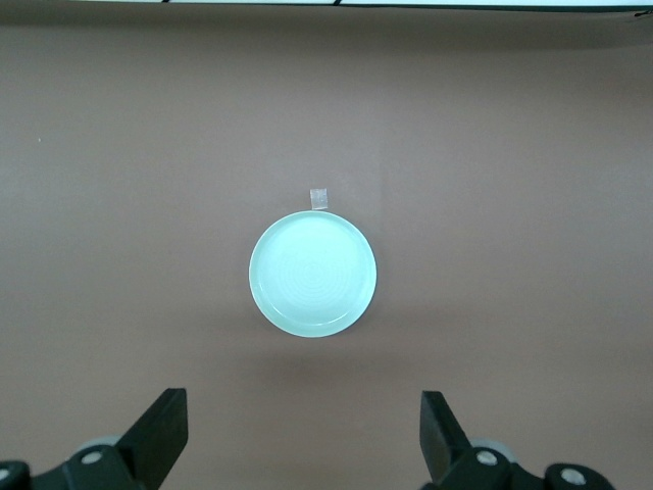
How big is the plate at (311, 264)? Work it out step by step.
True size ≈ 18.6 cm
Edges: (312, 210), (312, 336)
Apparent size = 336 − 210 = 126 px
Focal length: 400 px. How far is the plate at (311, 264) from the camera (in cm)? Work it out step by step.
Depth = focal length × true size ÷ apparent size = 400 × 18.6 ÷ 126 = 59.0 cm
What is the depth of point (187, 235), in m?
0.59
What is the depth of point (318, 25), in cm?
58.1
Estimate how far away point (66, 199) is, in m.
0.59
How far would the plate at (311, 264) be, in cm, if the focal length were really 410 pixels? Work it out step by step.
Depth = focal length × true size ÷ apparent size = 410 × 18.6 ÷ 126 = 60.5 cm
